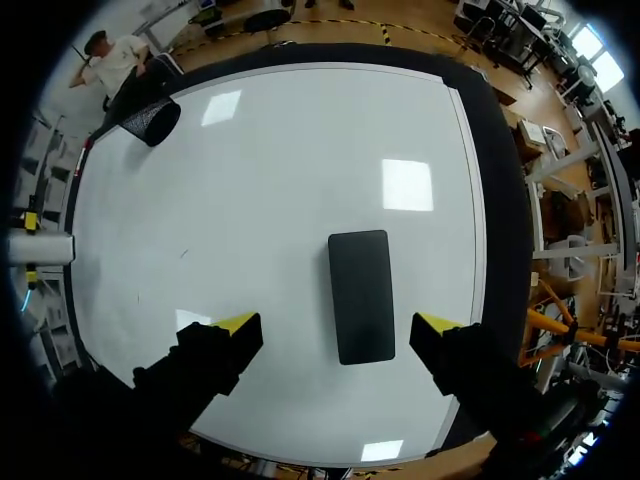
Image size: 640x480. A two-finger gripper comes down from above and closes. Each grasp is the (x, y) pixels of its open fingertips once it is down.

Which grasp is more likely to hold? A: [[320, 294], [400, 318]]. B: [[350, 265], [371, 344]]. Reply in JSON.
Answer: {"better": "A", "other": "too_narrow"}

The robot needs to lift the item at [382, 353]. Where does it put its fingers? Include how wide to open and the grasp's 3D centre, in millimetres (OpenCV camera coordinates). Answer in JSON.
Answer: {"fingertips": [[321, 299], [396, 290]], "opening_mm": 68, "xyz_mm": [25, 48, 182]}

